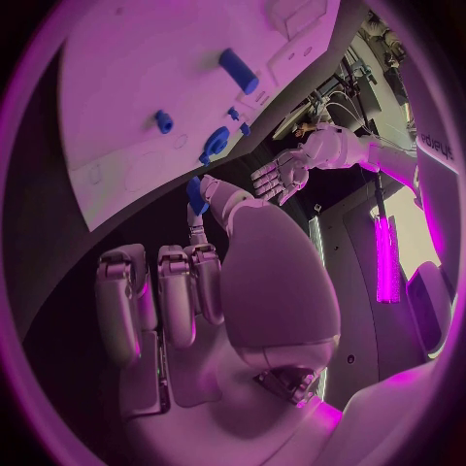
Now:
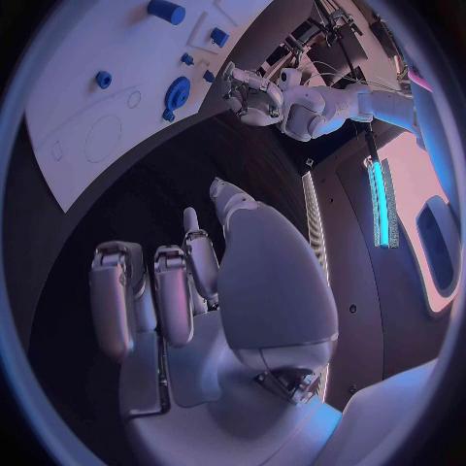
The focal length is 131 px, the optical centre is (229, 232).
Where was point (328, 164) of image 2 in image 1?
[335, 211]
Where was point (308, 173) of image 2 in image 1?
[315, 218]
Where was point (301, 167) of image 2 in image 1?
[309, 211]
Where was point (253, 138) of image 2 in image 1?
hidden
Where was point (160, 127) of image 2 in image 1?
[194, 167]
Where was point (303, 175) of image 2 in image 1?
[310, 219]
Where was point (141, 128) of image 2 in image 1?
[178, 167]
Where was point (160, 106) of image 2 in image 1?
[199, 150]
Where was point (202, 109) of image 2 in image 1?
[230, 154]
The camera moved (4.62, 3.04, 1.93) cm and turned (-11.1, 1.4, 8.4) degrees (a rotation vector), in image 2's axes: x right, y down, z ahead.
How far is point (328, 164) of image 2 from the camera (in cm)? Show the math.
Match in image 1: (335, 211)
Lens distortion: too large to triangulate
Estimated depth ≈ 208.0 cm
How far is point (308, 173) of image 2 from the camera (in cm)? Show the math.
Match in image 1: (315, 218)
Lens distortion: too large to triangulate
Estimated depth ≈ 260.4 cm
